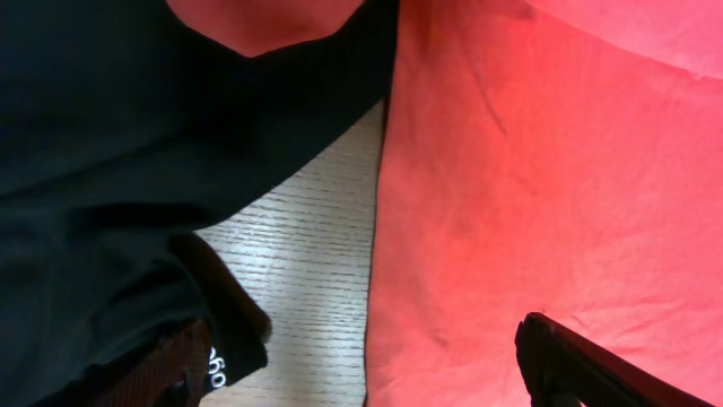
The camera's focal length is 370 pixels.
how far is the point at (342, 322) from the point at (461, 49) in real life 151 mm
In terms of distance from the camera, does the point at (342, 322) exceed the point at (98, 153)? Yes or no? Yes
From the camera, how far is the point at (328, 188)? 175 mm
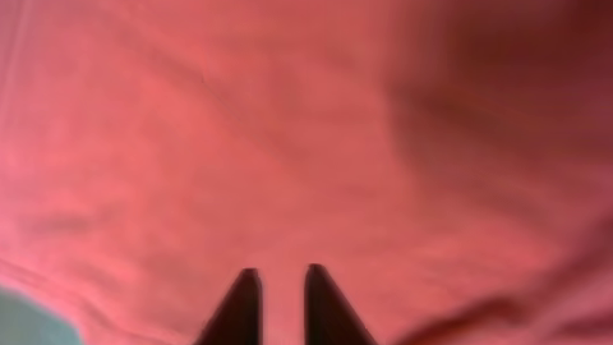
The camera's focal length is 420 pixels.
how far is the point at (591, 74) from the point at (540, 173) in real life 41 mm
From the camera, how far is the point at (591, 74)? 161 mm
